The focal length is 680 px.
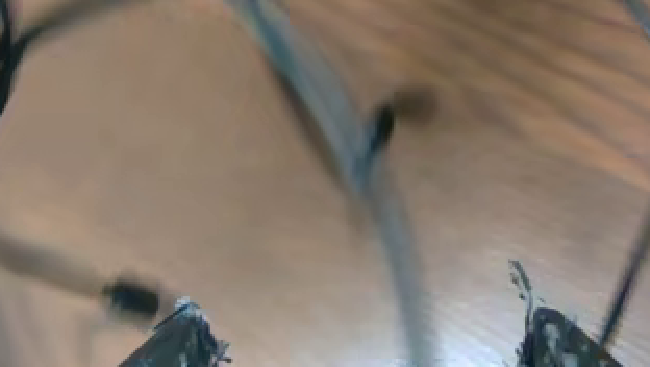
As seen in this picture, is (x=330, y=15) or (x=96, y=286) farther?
(x=96, y=286)

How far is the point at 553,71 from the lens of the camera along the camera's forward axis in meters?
0.301

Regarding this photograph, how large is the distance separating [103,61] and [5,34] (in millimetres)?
135

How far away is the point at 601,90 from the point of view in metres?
0.288

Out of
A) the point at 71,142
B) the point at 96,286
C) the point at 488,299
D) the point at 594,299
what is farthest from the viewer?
the point at 71,142

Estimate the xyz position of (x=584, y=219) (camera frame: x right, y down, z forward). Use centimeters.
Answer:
(11.0, 1.5, 28.4)

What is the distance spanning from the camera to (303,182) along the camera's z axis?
0.366 m

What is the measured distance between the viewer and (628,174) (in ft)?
0.909

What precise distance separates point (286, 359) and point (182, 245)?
9.9cm

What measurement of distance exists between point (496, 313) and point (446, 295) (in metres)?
0.025

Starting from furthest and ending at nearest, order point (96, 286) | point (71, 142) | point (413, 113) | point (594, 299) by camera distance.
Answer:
point (71, 142) → point (96, 286) → point (413, 113) → point (594, 299)

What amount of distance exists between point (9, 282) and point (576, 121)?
397mm

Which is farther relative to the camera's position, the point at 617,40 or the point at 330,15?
the point at 330,15

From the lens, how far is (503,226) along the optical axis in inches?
11.91

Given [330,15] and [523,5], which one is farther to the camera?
[330,15]

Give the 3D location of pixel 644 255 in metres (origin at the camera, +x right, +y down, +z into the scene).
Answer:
(0.129, 0.029, 0.269)

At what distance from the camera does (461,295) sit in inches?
12.11

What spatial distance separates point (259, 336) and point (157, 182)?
0.407 ft

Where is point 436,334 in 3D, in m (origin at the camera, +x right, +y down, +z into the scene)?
(0.051, 0.068, 0.311)

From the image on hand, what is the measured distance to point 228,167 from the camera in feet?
1.303

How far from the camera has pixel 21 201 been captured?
499 mm

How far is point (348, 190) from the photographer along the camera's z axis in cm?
35.0

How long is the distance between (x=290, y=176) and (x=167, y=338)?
0.918 feet
